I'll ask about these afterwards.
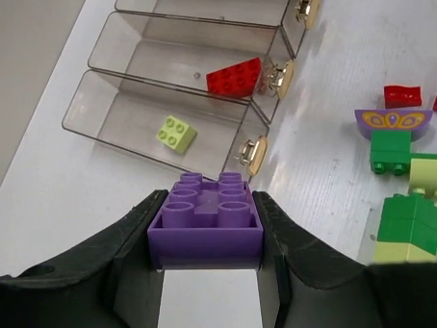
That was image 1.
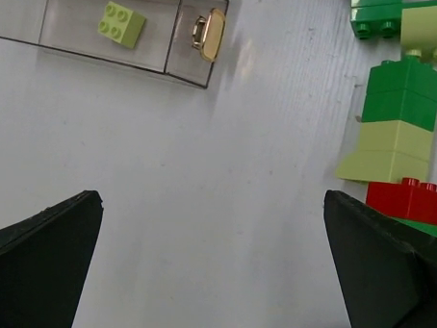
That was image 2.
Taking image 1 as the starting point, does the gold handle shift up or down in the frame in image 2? up
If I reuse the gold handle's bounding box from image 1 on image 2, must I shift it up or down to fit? up
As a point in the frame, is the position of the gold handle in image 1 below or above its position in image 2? below
